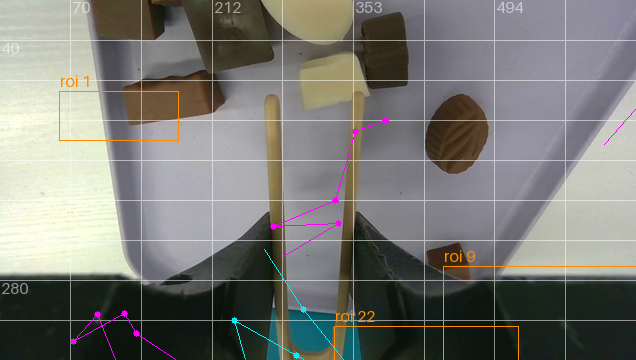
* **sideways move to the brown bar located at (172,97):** left: 5.5 cm
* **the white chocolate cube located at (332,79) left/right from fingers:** right: 0.8 cm
